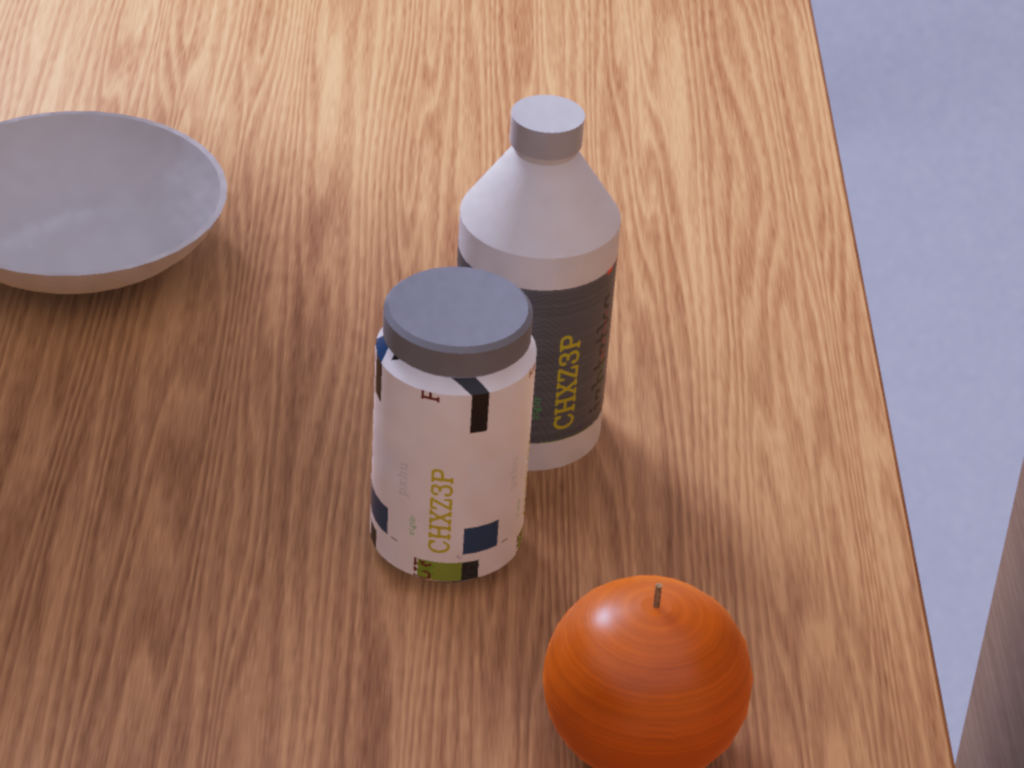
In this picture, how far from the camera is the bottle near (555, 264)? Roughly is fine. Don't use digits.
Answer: One hundred five centimetres
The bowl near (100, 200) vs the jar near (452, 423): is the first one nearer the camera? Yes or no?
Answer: No
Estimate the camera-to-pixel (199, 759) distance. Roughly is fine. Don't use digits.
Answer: Ninety-six centimetres
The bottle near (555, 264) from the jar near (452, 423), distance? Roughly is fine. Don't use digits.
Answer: Nine centimetres
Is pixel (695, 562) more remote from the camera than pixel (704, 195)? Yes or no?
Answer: No
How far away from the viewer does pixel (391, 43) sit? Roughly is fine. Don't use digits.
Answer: One hundred forty-one centimetres
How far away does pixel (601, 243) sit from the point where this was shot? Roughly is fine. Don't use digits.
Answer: One hundred six centimetres
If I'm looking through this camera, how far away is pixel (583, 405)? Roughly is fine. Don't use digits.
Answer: One hundred ten centimetres
